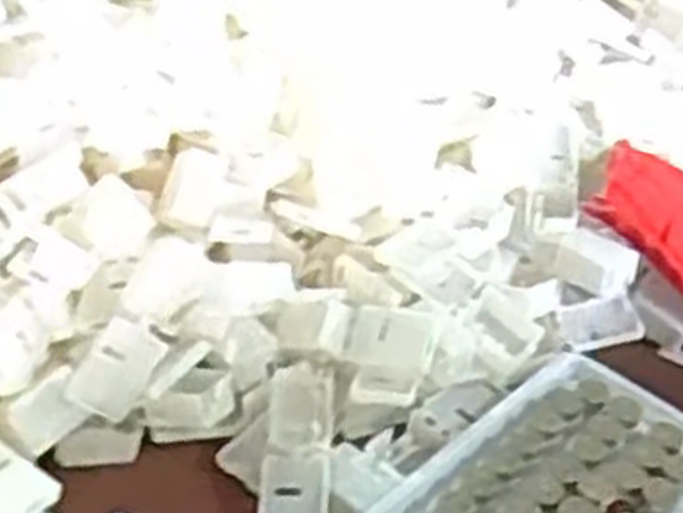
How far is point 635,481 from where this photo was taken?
0.366 metres

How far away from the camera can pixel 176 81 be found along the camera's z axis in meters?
0.425

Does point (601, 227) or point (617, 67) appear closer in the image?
point (601, 227)

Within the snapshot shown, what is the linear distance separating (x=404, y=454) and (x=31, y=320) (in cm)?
12.3

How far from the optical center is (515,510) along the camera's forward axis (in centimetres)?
35.8

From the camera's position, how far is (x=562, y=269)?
42.6 cm

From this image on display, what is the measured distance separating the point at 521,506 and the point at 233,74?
180 mm

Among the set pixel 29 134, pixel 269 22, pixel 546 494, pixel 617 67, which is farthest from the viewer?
pixel 617 67

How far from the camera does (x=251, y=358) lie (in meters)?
0.393

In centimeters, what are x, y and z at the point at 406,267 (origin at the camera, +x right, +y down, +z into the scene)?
(2.2, 0.4, 41.3)

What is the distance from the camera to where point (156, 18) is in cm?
43.7

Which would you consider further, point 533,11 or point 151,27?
point 533,11

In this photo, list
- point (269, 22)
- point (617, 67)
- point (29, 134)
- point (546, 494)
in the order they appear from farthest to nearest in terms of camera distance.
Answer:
point (617, 67) > point (269, 22) > point (29, 134) > point (546, 494)

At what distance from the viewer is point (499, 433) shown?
0.390 metres

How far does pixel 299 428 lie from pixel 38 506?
0.261ft

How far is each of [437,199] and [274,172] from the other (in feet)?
0.195

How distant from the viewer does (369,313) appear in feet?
1.287

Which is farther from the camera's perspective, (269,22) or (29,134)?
(269,22)

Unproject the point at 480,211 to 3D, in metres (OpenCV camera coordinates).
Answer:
(0.051, -0.016, 0.440)

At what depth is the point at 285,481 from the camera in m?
0.370

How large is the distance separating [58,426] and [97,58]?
0.129 m

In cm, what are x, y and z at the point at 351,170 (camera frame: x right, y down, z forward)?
(0.4, -3.0, 43.0)
